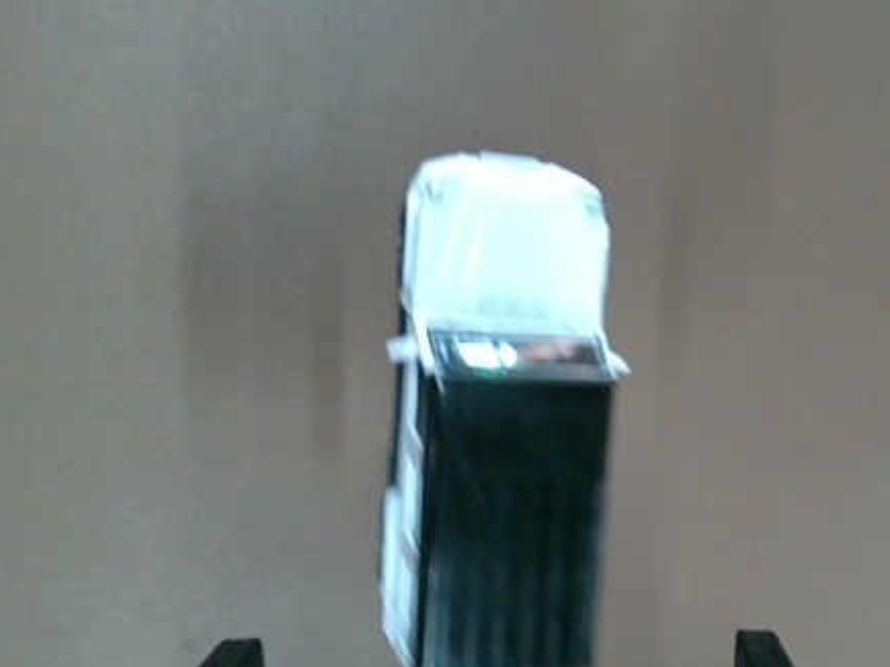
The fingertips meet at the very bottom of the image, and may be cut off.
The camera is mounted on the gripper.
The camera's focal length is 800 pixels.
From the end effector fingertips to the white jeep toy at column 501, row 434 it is 4.9 centimeters.
